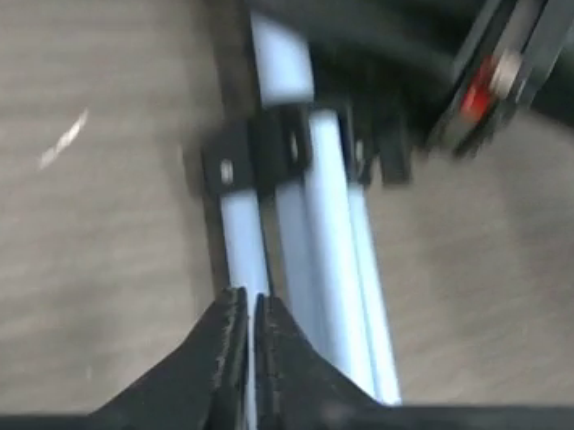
1. Based on this photo, what's the distance between the spot at (198, 167) and the spot at (518, 361)?
A: 16.6 centimeters
B: 34.4 centimeters
C: 8.0 centimeters
A
2. Compute the depth of the spot at (212, 251) in camera coordinates.
A: 126.2 centimeters
B: 25.6 centimeters
C: 74.1 centimeters
D: 43.6 centimeters
B
3. Which is further off, the spot at (198, 167) or the spot at (518, 361)?
A: the spot at (518, 361)
B: the spot at (198, 167)
A
4. How far back from the lens is the spot at (417, 429)?
A: 5.5 centimeters
B: 3.4 centimeters
B
5. Which is the closer of the two, the spot at (261, 327) or the spot at (105, 20)?
A: the spot at (261, 327)
B: the spot at (105, 20)
A
6. how far between the spot at (474, 249) and the spot at (105, 20)
A: 18.3 centimeters
B: 10.2 centimeters
A
7. Can you tell how far the spot at (474, 249) is from the camera?
A: 31.5 centimeters
B: 137.0 centimeters
C: 15.1 centimeters
D: 65.6 centimeters
A
8. If I drew a straight line from the spot at (261, 327) to the spot at (212, 251), how long would it be?
A: 7.7 centimeters
B: 13.8 centimeters
C: 4.3 centimeters
D: 2.4 centimeters
B
